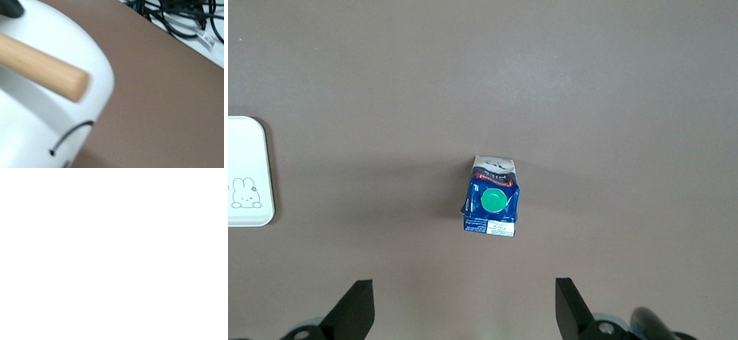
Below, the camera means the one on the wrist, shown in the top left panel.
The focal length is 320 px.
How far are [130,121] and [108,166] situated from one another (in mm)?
69

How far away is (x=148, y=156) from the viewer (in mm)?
429

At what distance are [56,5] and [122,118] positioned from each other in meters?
0.192

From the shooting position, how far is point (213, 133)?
0.460m

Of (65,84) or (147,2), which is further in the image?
(147,2)

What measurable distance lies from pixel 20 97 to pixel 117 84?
328 millimetres

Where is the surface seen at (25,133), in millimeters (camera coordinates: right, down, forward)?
(-35, 20, 125)

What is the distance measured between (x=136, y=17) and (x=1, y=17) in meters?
0.371

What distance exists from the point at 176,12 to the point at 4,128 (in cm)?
43.2

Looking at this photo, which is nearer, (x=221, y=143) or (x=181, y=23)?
(x=221, y=143)

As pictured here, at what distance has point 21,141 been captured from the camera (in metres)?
0.124

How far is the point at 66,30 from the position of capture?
13.9 cm

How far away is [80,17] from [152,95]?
15.4 cm

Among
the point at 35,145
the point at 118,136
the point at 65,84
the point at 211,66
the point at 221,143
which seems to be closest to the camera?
the point at 65,84

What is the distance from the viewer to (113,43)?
1.524ft

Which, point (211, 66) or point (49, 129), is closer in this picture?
point (49, 129)

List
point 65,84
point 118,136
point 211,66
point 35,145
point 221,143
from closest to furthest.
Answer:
point 65,84 < point 35,145 < point 118,136 < point 221,143 < point 211,66

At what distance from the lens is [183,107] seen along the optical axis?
461mm

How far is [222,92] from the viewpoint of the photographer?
481 millimetres

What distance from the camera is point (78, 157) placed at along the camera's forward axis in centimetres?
40.7

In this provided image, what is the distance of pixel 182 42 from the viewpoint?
49.2 centimetres

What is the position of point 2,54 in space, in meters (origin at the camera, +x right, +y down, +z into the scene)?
(-0.033, -0.009, 0.091)

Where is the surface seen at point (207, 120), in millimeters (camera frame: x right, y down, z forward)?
(134, 52, 463)
